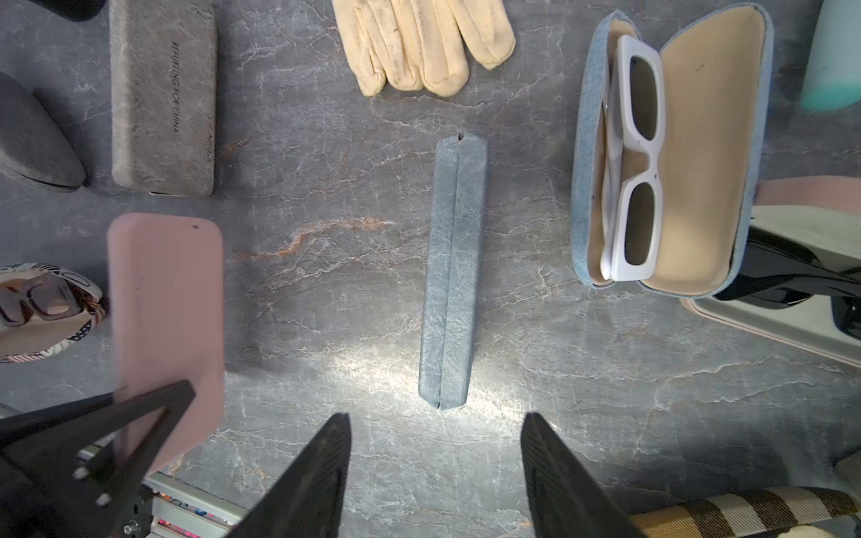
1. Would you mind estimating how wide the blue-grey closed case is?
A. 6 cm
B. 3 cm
B
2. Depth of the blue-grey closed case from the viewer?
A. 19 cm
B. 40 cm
A
